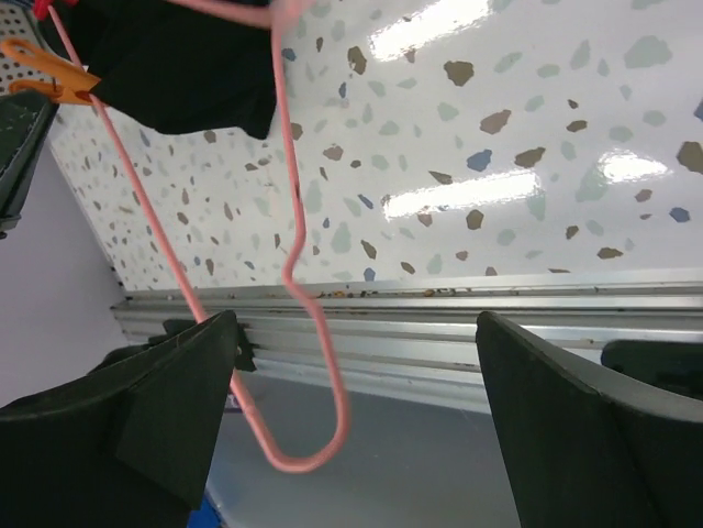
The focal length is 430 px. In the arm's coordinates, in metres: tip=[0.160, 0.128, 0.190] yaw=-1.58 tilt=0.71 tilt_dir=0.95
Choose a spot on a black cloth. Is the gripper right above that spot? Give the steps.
Black cloth: pixel (183, 70)
Going straight down, the gripper lands at: (519, 191)
Offset right in the picture ≈ -0.209 m
Offset up in the picture ≈ 0.068 m
Picture right, in the arm's axes = (cos(yaw), sin(yaw)) = (cos(-1.58), sin(-1.58)) = (-0.009, -1.000)
Picture up, in the arm's axes = (-sin(yaw), cos(yaw)) = (1.000, -0.009)
Move = offset right × picture right + offset up × picture up = -0.209 × (-0.009, -1.000) + 0.068 × (1.000, -0.009) = (0.070, 0.208) m
Target = tip + move = (0.160, 0.128) + (0.070, 0.208) = (0.230, 0.336) m
Distance to move = √(0.070² + 0.208²) = 0.219 m
Lined up (within 0.02 m)? 0.219 ≥ 0.02, so no
